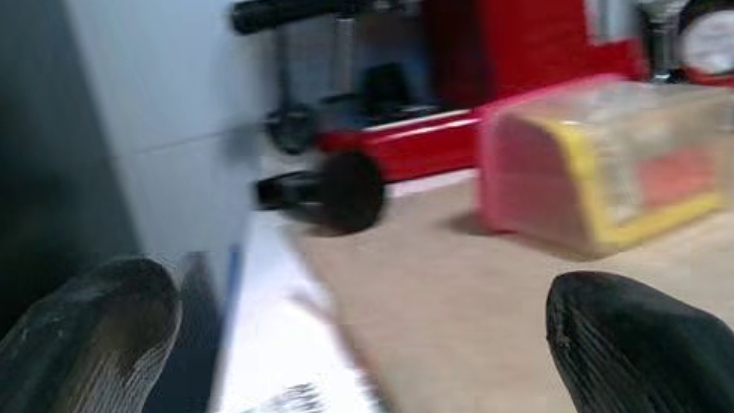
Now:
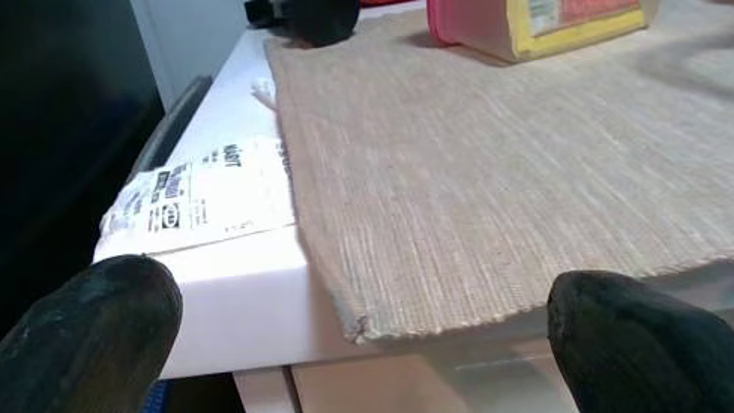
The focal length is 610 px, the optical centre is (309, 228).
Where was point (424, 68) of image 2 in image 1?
[489, 264]
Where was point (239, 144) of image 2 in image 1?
[313, 384]
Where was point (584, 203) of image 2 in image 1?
out of view
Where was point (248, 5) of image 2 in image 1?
[258, 187]
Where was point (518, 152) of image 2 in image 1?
hidden
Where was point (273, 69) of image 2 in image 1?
[308, 266]
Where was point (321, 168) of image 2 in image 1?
out of view
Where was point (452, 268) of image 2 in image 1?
out of view
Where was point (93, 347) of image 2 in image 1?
on the gripper
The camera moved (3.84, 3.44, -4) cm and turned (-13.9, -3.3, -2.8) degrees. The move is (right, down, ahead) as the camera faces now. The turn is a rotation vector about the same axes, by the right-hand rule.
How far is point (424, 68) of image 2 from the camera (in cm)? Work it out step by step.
In image 1: (489, 264)
Lens distortion: small
Corrected for the turn = (489, 264) rotated by (13.9, 3.3, 2.8) degrees = (532, 124)
Parallax in x = 532 - 424 = 108 px
Pixels from centre = 532 - 309 = 223 px
Depth = (focal length × move right - pixels from centre × move ahead) / parallax = (610 × 3.84 - 223 × (-4)) / 108 = (2342.4 - (-892)) / 108 = 3234.4 / 108 = 29.9 cm
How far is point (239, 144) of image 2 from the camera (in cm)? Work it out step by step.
In image 1: (313, 384)
Lens distortion: small
Corrected for the turn = (313, 384) rotated by (13.9, 3.3, 2.8) degrees = (344, 234)
Parallax in x = 344 - 239 = 105 px
Pixels from centre = 344 - 309 = 35 px
Depth = (focal length × move right - pixels from centre × move ahead) / parallax = (610 × 3.84 - 35 × (-4)) / 105 = (2342.4 - (-140)) / 105 = 2482.4 / 105 = 23.6 cm
